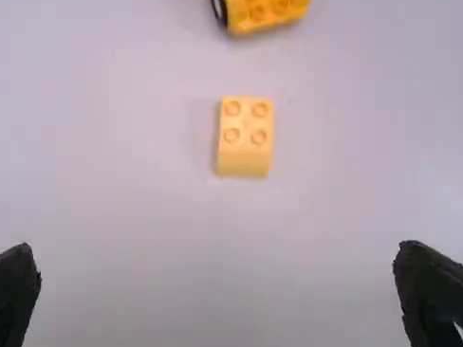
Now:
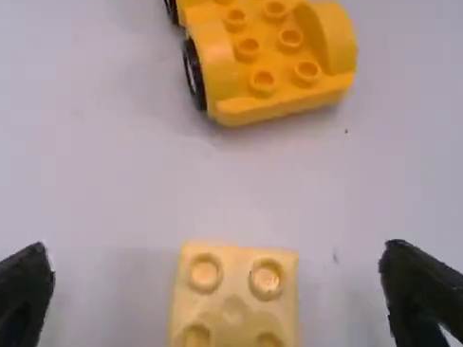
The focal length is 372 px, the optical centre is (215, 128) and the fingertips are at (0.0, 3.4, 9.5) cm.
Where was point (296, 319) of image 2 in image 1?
[273, 126]
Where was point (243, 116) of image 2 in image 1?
[247, 32]
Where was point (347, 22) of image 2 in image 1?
out of view
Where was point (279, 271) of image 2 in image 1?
[266, 107]
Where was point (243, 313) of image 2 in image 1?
[250, 123]
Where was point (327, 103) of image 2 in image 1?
[291, 22]
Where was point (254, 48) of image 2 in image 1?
out of view
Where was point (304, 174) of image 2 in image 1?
[276, 62]
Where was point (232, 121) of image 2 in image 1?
[241, 35]
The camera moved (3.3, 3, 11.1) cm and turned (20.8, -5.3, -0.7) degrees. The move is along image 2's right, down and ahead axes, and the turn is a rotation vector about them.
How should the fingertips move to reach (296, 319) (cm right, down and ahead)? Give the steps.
In image 1: (273, 126)
Lens distortion: small
Corrected for the turn = (273, 126) rotated by (-20.8, 5.3, 0.7) degrees = (314, 270)
Disparity in y = 270 - 319 = -49 px
Pixels from centre = 270 - 128 = 142 px
Depth = (focal length * move down - pixels from centre * move ahead) / disparity = (372 * 3 - 142 * 11.1) / (-49) = (1116 - 1576.2) / (-49) = -460.2 / (-49) = 9.4 cm
Right of the camera = (x - centre x) * depth / focal length = (296 - 215) * 9.4 / 372 = 2.0 cm
Down from the camera = (y - centre y) * depth / focal length = (319 - 128) * 9.4 / 372 = 4.8 cm
From the fingertips = (right, down, depth) - fingertips = (2.0, 4.8, 9.4) - (0.0, 3.4, 9.5) = (2.0, 1.4, -0.1) cm
Would the fingertips close on that exact spot? maybe
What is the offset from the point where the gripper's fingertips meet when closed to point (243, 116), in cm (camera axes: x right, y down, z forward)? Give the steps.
In image 1: (247, 32)
Lens distortion: small
Corrected for the turn = (247, 32) rotated by (-20.8, 5.3, 0.7) degrees = (281, 170)
Disparity in y = 170 - 116 = 54 px
Pixels from centre = 170 - 128 = 42 px
Depth = (focal length * move down - pixels from centre * move ahead) / disparity = (372 * 3 - 42 * 11.1) / 54 = (1116 - 466.2) / 54 = 649.8 / 54 = 12.0 cm
Right of the camera = (x - centre x) * depth / focal length = (243 - 215) * 12.0 / 372 = 0.9 cm
Down from the camera = (y - centre y) * depth / focal length = (116 - 128) * 12.0 / 372 = -0.4 cm
From the fingertips = (right, down, depth) - fingertips = (0.9, -0.4, 12.0) - (0.0, 3.4, 9.5) = (0.9, -3.8, 2.5) cm
Would the fingertips close on that exact spot? no
